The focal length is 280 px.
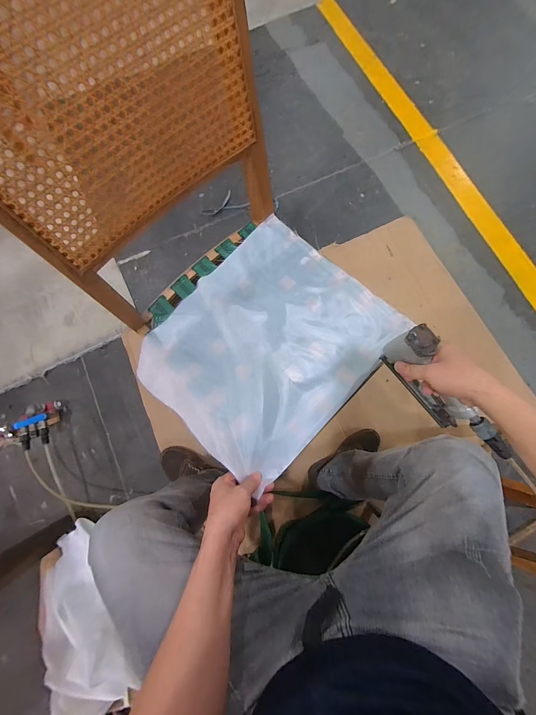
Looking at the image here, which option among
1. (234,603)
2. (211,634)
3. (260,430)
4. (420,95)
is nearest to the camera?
(211,634)

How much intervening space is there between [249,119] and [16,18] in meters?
0.310

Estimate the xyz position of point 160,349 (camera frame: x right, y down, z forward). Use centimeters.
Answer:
(-23.2, -1.7, 59.3)

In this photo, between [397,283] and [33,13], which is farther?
[397,283]

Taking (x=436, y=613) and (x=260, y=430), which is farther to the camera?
(x=260, y=430)

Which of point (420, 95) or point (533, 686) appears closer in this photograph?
point (533, 686)

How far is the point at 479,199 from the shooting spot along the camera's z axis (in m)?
1.133

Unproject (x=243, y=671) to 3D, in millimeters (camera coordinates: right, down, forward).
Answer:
(-32, 403, 354)

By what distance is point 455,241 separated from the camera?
1.128m

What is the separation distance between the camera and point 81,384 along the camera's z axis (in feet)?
3.339

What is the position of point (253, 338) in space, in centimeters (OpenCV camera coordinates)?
(-3.2, -4.1, 58.5)

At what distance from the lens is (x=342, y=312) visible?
0.614 m

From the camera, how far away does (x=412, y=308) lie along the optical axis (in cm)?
107.9

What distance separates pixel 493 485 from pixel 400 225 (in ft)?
3.421

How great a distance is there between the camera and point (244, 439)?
530 mm

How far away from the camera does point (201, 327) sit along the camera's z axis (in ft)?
1.958

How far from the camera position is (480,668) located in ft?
1.053

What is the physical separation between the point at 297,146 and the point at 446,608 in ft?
4.878

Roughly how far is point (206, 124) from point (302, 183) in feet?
2.947

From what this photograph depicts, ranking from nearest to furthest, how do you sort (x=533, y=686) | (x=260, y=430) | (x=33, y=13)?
(x=33, y=13) → (x=260, y=430) → (x=533, y=686)

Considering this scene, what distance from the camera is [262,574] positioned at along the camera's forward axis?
0.439 meters

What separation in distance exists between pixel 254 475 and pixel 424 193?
1342mm

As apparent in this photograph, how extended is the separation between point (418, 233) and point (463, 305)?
1.137 feet
